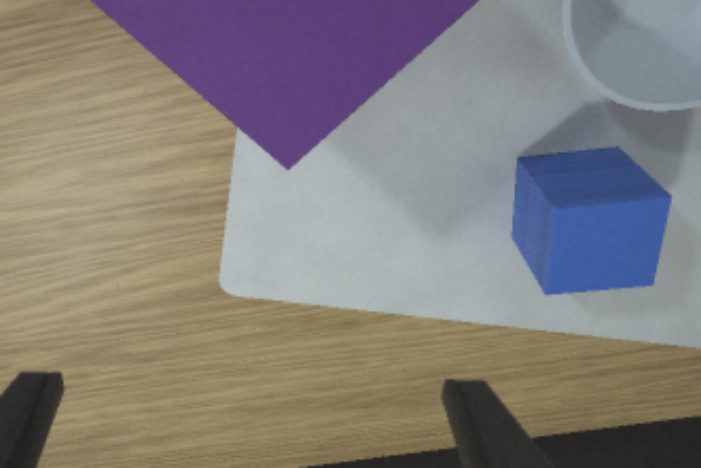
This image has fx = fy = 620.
Distance from the claw tips to the spot at pixel (594, 354) is estimated at 33.0 centimetres.
Taken left-right from the claw, the cube at (589, 221) is located 14.0 centimetres right.
To grasp the spot at pixel (170, 378), the jaws have to slide left.
Measured along the approach axis, the fingertips are short of the cube at (589, 221) by 14.3 centimetres.
The range from the camera to the spot at pixel (170, 378) is 37.9 centimetres.
